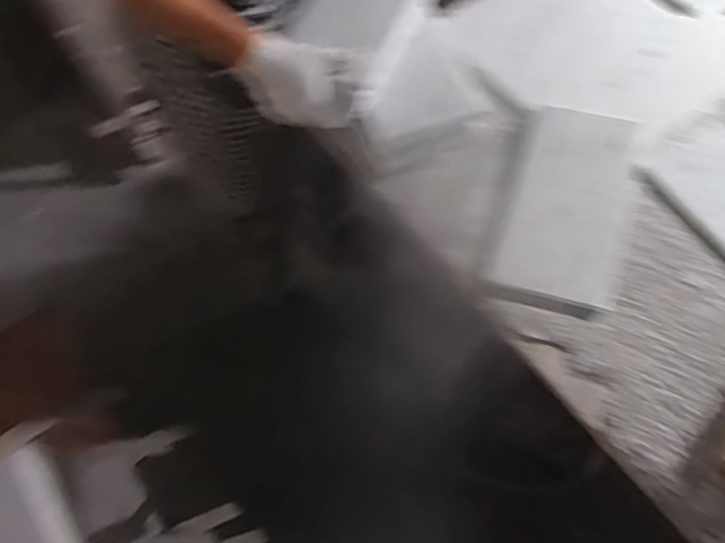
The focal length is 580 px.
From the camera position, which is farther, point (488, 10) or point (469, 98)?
point (488, 10)

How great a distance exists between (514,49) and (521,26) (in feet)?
0.191

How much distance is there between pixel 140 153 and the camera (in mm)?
1987

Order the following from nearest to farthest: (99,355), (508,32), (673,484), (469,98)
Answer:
(673,484)
(469,98)
(508,32)
(99,355)

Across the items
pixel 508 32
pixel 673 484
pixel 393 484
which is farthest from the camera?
pixel 393 484

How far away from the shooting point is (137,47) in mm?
918

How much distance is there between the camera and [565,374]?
2.222 feet

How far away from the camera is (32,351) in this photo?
6.114 feet

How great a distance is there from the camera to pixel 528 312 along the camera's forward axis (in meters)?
0.709

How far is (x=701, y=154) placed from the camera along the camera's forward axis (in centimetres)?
78.0

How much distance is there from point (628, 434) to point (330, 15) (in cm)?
70.3

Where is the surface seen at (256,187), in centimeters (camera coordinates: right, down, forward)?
(-20.6, -16.8, 119.4)

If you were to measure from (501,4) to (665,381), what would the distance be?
668mm

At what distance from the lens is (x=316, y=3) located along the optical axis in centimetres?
88.4

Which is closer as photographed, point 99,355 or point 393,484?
point 393,484

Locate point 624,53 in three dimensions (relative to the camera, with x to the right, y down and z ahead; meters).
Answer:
(0.410, -0.338, 0.879)

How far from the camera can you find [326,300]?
4.423 ft

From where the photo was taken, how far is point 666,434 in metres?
0.627

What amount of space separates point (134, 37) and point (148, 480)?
0.885 meters

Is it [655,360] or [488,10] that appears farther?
[488,10]

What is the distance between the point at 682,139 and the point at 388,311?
0.719 meters

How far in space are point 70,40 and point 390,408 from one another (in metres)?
1.314

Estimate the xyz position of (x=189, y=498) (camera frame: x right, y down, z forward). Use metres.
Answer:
(-0.361, 0.483, 1.266)
